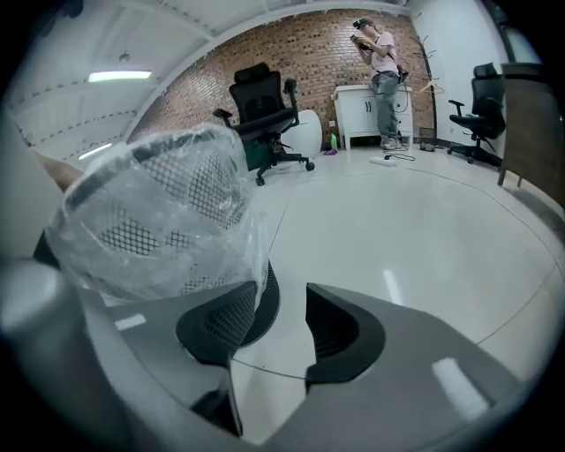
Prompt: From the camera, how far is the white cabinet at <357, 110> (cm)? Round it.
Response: 120 cm

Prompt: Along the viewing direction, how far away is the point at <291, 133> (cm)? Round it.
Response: 139 cm

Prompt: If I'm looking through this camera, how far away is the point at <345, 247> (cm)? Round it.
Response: 30 cm

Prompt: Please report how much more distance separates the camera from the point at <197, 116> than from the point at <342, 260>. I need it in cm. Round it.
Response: 170 cm

